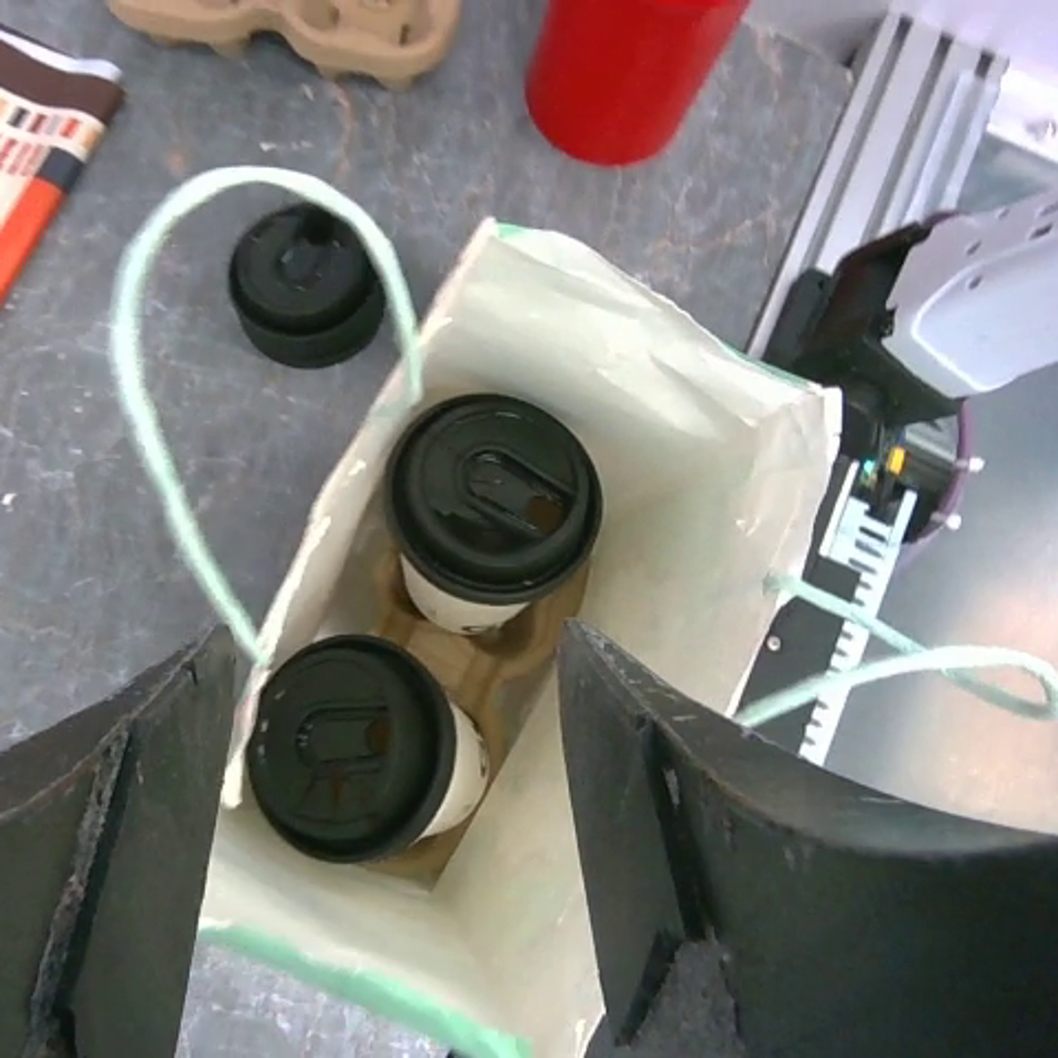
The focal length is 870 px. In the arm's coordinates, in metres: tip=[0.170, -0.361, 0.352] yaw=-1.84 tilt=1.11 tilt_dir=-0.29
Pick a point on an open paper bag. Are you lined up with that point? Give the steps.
Open paper bag: at (657, 444)
Going straight down, the gripper lands at: (379, 690)
Offset right in the picture ≈ 0.103 m
Offset up in the picture ≈ 0.090 m
Picture right, in the arm's axes = (cos(yaw), sin(yaw)) = (cos(-1.84), sin(-1.84)) = (-0.266, -0.964)
Picture up, in the arm's axes = (-sin(yaw), cos(yaw)) = (0.964, -0.266)
Move = offset right * picture right + offset up * picture up = 0.103 * (-0.266, -0.964) + 0.090 * (0.964, -0.266) = (0.059, -0.123) m
Goal = tip + move = (0.170, -0.361) + (0.059, -0.123) = (0.229, -0.484) m
Distance to move = sqrt(0.059^2 + (-0.123)^2) = 0.136 m
Lined up (within 0.02 m)? 0.136 >= 0.02, so no
